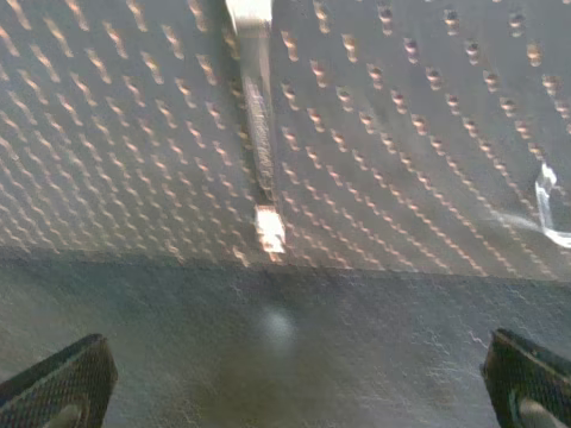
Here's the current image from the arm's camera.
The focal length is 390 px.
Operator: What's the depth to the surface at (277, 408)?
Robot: 25.3 cm
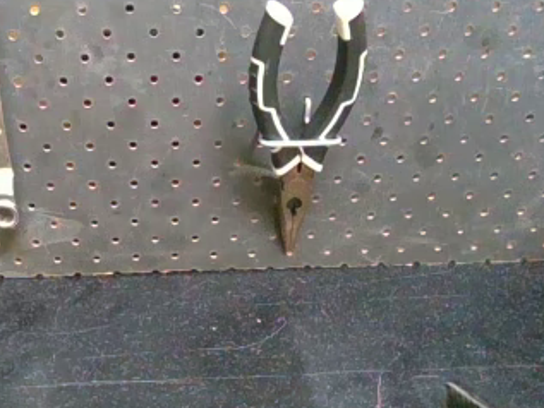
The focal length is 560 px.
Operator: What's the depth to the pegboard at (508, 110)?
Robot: 37.8 cm
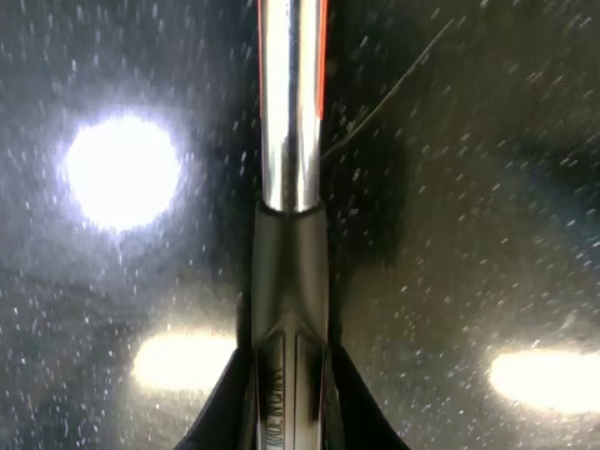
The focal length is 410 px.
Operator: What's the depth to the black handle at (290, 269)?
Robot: 7.8 cm
